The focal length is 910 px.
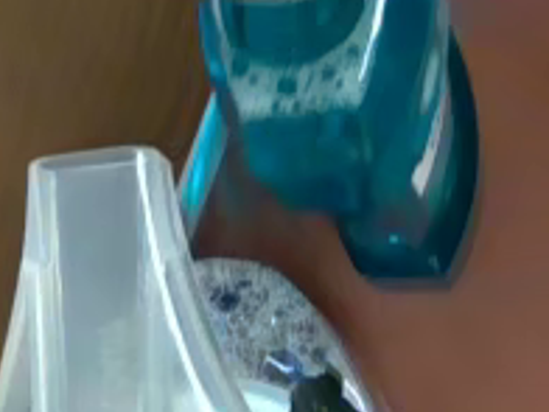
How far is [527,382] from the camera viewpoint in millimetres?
251

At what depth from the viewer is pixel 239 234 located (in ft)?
0.92

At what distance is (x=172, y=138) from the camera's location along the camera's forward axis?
29.6cm

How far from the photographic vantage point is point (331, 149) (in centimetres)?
14.4

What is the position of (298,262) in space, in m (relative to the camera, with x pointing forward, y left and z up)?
(0.274, -0.006, -0.016)

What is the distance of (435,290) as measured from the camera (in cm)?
26.2

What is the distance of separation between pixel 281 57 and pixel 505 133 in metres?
0.14

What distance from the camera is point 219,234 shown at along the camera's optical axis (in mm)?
283

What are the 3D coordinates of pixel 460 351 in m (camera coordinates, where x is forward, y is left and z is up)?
(0.257, -0.048, -0.038)

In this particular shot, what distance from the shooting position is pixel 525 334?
253mm

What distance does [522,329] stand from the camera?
0.833ft

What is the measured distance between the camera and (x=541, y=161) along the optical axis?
0.858 feet

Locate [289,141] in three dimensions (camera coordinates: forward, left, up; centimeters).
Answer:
(14.4, -0.2, 1.0)

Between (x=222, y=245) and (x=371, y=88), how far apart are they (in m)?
0.15
